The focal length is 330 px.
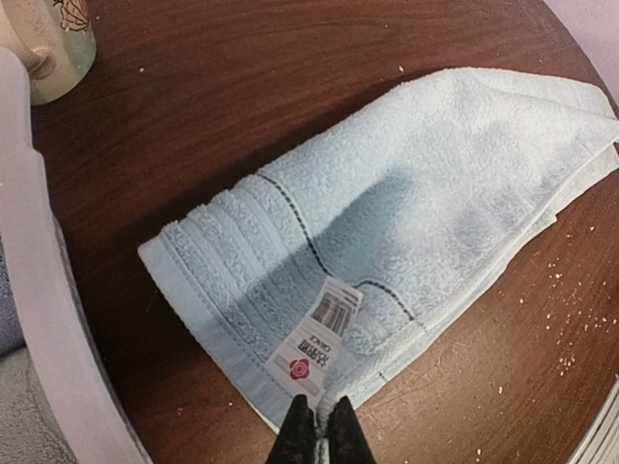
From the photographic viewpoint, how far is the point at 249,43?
20.6 centimetres

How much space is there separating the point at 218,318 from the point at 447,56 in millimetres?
295

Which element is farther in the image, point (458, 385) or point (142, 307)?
point (458, 385)

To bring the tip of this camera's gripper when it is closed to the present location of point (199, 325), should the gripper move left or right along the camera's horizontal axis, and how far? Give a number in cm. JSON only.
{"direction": "left", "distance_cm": 5.9}

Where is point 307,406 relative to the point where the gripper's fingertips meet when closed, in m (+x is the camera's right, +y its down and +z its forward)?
(-0.004, -0.007, -0.009)

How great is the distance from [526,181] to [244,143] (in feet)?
0.75

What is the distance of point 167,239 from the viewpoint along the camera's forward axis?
0.15 meters

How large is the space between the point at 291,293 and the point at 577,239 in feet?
0.98

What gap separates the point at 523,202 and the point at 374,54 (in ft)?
0.56

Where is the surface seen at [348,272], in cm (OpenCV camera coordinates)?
(1.8, 1.7, 18.5)

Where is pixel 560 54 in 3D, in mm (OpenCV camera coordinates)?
(381, -293, 353)

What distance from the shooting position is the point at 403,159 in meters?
0.21

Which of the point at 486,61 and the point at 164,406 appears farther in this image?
the point at 486,61

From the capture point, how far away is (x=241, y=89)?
197mm

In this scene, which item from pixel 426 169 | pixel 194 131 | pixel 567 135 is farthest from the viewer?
pixel 567 135

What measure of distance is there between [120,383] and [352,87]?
244mm

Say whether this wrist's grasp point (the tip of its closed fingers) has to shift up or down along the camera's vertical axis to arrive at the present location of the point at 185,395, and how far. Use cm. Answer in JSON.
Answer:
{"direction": "down", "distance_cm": 3.0}

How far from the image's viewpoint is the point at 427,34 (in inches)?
10.24

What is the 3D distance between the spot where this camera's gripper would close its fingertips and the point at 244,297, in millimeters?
82

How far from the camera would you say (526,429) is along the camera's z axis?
20.4 cm

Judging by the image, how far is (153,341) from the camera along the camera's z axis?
0.505 feet

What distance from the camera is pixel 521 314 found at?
222 millimetres

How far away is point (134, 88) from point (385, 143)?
17.2cm

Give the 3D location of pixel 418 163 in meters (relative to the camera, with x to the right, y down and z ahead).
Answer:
(0.069, -0.053, 0.210)

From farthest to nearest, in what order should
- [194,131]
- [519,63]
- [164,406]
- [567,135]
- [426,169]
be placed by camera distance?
[519,63], [567,135], [426,169], [194,131], [164,406]

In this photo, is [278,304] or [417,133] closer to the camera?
[278,304]

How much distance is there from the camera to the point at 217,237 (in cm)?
15.9
